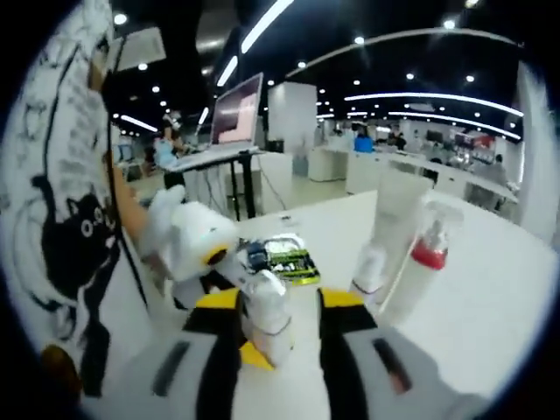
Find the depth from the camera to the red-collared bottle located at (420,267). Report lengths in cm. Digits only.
12.2
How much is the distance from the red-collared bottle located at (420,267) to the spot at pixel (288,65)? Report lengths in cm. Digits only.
430.4
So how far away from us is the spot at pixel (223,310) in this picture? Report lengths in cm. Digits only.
8.0
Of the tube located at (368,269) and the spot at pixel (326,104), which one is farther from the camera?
spot at pixel (326,104)
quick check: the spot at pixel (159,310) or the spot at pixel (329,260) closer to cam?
spot at pixel (159,310)
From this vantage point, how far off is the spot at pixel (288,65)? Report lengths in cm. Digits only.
305.2
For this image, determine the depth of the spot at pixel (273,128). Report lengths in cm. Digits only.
431.4
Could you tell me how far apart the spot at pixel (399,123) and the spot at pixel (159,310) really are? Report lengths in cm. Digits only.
584.5
